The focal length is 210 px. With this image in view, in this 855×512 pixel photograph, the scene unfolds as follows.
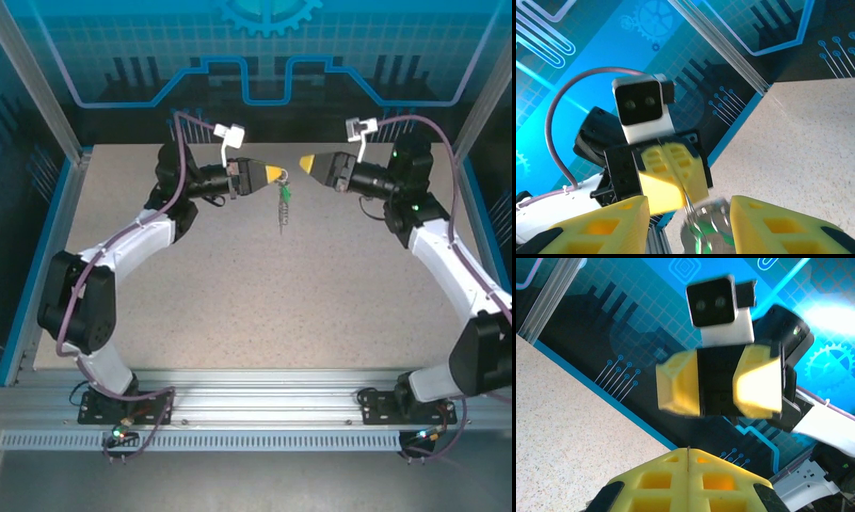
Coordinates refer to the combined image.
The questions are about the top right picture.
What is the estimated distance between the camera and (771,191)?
510mm

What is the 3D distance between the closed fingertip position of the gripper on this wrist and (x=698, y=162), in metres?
0.071

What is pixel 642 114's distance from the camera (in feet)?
0.651

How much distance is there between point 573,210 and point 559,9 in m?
0.633

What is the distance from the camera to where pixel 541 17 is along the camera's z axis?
627 millimetres

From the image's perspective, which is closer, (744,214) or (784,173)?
(744,214)

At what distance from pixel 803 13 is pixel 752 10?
0.146m

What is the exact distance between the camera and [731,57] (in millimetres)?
804

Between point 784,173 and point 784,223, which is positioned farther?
point 784,173

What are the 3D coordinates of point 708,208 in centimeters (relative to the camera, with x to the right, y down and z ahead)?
(1.5, 5.4, 14.2)

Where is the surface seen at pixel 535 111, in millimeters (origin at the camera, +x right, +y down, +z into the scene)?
(-489, -58, 664)

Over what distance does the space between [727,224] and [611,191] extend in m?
0.213

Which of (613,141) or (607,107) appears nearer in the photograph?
(613,141)

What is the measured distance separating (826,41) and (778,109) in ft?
0.798

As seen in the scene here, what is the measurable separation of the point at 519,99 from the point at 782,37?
0.819 metres

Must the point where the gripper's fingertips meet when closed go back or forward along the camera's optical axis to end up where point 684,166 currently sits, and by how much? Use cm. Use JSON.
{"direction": "forward", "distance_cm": 7.4}

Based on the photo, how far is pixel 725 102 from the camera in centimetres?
85.6

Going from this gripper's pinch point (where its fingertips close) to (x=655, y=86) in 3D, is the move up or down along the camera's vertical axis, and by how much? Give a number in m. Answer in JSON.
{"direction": "up", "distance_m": 0.074}

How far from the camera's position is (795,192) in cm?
46.1

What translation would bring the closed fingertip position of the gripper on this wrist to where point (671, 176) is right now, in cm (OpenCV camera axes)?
(-1.2, -0.1, 5.5)

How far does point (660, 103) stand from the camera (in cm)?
20.0

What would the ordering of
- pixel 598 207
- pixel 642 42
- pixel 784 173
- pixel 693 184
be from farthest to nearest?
pixel 642 42 → pixel 784 173 → pixel 598 207 → pixel 693 184

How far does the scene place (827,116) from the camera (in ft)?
1.700

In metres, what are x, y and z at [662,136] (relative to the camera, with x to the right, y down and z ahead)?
(-0.024, 0.007, 0.214)

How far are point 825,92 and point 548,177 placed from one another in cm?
91.3

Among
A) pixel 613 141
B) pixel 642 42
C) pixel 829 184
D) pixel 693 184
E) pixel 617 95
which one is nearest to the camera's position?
pixel 693 184

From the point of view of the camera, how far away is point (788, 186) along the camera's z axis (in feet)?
1.586
